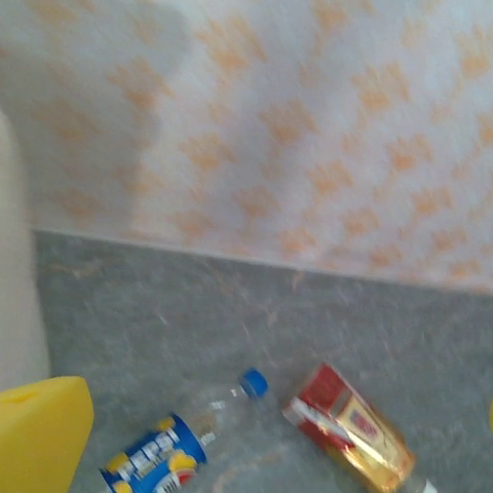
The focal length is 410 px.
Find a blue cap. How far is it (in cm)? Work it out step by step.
Position in the image: (253, 382)
Edge pixels: (243, 373), (264, 393)
Apparent size = √((264 - 243)² + (393 - 373)²) = 29 px
Physical size ≈ 3.1 cm
Depth = focal length · physical size / apparent size = 410 · 3.1 / 29 = 43.8 cm
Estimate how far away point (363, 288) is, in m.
0.606
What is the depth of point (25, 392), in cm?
8.2
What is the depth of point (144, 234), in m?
0.535
